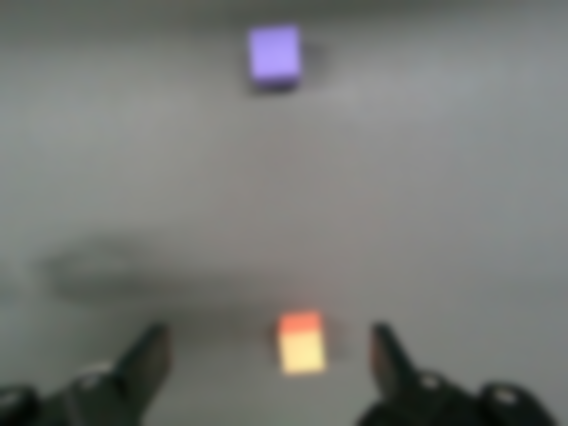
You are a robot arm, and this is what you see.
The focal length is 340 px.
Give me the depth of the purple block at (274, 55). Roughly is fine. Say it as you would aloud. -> Forty-four centimetres.
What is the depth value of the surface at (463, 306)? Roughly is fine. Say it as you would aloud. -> Fifty-four centimetres.
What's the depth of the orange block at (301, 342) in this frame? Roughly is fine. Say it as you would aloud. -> Fifty centimetres.
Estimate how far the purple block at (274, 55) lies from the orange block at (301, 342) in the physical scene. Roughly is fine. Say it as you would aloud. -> Forty centimetres.
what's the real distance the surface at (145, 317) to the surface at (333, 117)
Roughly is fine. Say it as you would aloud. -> Forty-four centimetres.
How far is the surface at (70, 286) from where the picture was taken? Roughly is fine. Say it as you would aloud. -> Fifty-seven centimetres.
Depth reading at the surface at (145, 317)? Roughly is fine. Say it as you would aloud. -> Fifty-seven centimetres.
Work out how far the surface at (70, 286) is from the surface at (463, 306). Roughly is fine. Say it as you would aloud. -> Sixty-four centimetres.
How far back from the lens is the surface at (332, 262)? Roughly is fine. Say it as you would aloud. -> Fifty-four centimetres.
